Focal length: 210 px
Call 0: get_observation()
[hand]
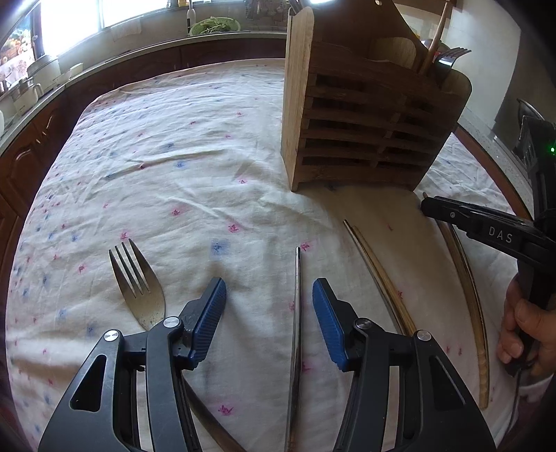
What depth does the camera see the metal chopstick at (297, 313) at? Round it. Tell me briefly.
Roughly 12 centimeters.
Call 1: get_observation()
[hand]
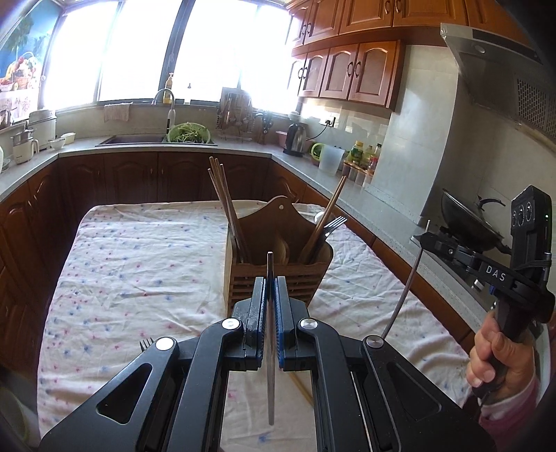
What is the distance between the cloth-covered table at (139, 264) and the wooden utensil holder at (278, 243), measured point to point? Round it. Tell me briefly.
Straight line: 27 centimeters.
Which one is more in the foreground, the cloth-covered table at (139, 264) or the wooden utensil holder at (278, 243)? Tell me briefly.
The wooden utensil holder, I think.
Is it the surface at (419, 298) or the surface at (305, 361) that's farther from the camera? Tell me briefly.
Probably the surface at (419, 298).
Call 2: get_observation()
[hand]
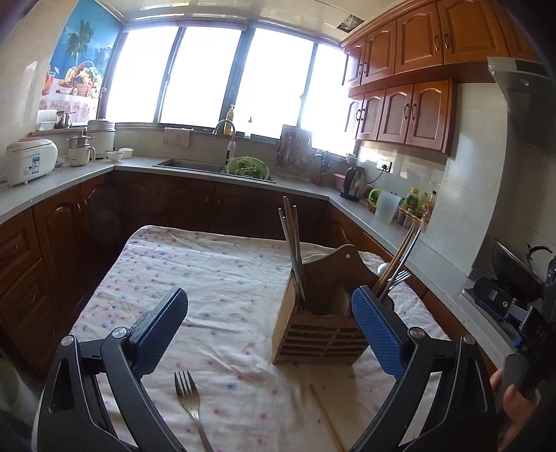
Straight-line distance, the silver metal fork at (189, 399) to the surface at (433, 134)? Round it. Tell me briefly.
Straight line: 125 centimeters.
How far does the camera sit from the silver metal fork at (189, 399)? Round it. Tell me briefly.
19 centimeters.
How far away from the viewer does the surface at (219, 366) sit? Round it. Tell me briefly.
25 centimeters from the camera.
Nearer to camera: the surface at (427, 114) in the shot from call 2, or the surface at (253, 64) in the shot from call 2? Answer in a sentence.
The surface at (427, 114) in the shot from call 2 is closer.
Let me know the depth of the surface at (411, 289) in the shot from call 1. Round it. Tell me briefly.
Depth: 49 centimeters.
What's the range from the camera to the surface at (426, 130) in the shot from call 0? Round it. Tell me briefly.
Close to 12 centimeters.
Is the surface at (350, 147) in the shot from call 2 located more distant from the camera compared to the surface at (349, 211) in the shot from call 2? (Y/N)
Y
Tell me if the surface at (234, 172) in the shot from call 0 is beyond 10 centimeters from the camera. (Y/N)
Y
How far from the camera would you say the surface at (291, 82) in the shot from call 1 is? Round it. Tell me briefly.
Looks like 144 centimeters.
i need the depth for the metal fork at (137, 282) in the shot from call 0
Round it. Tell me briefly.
Around 12 centimeters.
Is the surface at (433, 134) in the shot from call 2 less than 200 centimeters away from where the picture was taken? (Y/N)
Y
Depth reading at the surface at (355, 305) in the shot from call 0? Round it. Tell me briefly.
12 centimeters.
